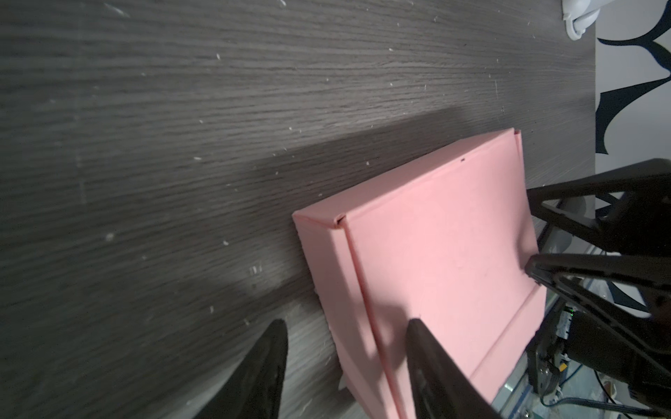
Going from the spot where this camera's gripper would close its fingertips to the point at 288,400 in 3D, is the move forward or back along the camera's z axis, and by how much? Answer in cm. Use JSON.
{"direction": "forward", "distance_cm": 2.4}

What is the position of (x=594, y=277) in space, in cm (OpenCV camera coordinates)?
(13.5, 4.0, 12.6)

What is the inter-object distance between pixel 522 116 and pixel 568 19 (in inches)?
7.39

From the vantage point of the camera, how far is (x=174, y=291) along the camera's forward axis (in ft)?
0.296

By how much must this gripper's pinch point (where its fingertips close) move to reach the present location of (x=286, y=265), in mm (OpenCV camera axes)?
(-28, -21, 21)

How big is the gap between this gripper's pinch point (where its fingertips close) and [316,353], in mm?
44

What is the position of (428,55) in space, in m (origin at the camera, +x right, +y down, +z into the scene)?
(0.059, -0.095, 0.166)

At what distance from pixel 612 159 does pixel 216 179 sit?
70.5 centimetres

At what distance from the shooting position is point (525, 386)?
11.28 inches

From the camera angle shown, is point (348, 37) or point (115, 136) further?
point (348, 37)

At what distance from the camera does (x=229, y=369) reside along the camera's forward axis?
0.102 m

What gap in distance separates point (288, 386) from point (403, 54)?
0.191m

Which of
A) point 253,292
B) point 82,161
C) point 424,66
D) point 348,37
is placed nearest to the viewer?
point 82,161

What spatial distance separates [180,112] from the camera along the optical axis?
0.291 feet

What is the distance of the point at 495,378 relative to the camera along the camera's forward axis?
0.137 metres

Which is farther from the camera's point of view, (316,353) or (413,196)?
(316,353)

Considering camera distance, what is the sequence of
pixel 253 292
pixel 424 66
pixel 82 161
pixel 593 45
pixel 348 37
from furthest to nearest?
pixel 593 45 → pixel 424 66 → pixel 348 37 → pixel 253 292 → pixel 82 161

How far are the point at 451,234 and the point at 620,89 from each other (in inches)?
23.86

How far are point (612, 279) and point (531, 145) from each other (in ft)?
0.642

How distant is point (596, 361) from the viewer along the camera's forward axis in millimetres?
295

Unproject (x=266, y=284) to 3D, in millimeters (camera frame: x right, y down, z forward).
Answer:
(-36, 37, 110)

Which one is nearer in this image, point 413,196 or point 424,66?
point 413,196

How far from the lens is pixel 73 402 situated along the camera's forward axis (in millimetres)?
77

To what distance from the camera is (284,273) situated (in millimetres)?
114

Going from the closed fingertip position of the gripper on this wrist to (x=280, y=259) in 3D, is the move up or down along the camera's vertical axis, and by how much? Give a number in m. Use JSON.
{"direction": "up", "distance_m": 0.024}

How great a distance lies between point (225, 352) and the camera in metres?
0.101

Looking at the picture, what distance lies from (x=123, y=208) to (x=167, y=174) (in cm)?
1.7
